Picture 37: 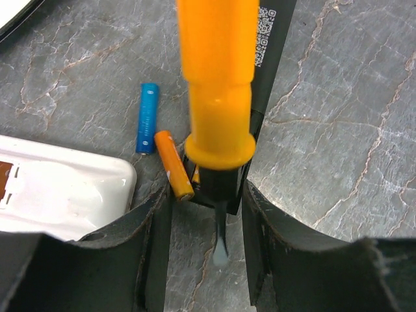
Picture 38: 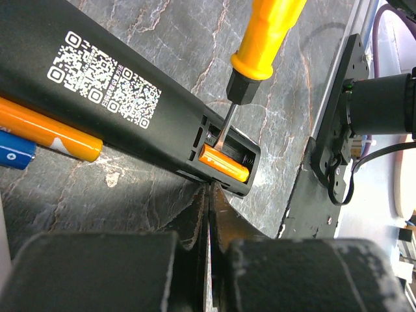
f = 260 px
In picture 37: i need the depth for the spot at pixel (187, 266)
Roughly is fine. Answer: 15 centimeters.
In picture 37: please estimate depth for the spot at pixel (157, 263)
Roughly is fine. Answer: Depth: 10 centimeters.
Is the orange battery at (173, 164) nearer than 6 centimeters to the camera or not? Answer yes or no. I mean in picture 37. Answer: No
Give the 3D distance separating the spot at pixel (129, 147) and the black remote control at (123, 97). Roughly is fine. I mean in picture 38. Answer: My estimate is 2 centimeters.
